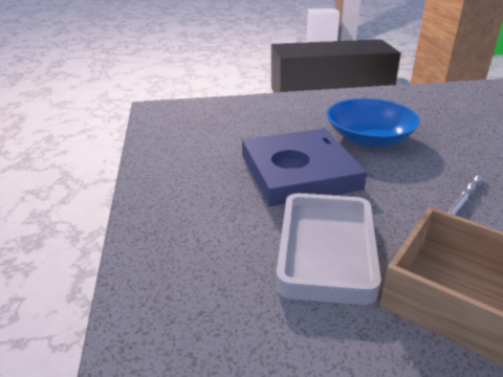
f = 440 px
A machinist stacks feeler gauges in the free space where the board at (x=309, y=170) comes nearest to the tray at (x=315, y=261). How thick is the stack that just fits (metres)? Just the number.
0.008
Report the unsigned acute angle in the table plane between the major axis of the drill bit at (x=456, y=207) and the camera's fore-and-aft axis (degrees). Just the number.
43
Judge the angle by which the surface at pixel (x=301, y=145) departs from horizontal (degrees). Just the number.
0
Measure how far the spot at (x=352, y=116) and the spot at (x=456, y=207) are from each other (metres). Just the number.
0.192
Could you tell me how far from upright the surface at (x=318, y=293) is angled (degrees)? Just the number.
0
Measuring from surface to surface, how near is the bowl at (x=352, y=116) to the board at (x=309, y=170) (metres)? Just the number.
0.008
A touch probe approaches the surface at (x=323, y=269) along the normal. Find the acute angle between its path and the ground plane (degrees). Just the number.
90
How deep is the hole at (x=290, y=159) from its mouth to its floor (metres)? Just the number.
0.010
